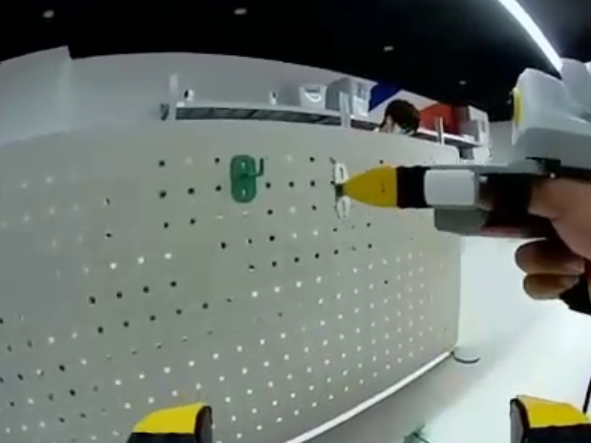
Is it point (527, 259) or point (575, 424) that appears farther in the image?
point (527, 259)

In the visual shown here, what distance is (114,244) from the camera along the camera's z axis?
0.780 feet

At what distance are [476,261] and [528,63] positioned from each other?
3599mm

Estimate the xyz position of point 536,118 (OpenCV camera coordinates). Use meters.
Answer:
(0.128, -0.063, 0.132)

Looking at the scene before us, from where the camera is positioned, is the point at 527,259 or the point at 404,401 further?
the point at 404,401

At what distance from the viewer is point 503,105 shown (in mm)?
4113

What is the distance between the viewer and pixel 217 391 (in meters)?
0.281

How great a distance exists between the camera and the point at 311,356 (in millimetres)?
338

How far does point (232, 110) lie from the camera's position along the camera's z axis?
7.740ft

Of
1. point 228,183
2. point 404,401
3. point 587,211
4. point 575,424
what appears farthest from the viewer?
point 404,401

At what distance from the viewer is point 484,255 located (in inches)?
49.62

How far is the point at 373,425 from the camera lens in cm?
34.0

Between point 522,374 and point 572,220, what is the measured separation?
40.8 cm

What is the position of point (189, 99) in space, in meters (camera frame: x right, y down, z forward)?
(-0.802, -0.891, 2.113)

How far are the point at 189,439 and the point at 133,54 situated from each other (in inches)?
121.94

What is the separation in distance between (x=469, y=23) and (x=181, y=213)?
3.450 m

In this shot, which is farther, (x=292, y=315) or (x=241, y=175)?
(x=292, y=315)

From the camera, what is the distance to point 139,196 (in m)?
0.249

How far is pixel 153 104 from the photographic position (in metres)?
2.428

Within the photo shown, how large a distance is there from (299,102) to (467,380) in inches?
101.77

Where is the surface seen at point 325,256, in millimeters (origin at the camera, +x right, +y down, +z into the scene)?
(33, 39, 346)

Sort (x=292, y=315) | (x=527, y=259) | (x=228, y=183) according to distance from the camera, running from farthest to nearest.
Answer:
(x=292, y=315) > (x=228, y=183) > (x=527, y=259)

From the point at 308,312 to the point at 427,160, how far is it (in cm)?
27.9
